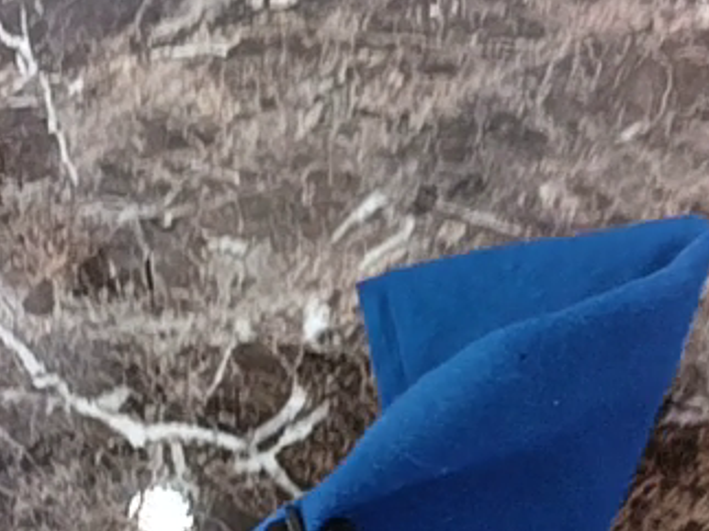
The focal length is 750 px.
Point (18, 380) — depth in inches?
10.3
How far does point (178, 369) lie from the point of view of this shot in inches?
9.7
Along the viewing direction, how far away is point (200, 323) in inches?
10.0
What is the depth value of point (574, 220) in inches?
9.3
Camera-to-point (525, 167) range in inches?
9.9
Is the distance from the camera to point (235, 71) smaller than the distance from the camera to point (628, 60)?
no
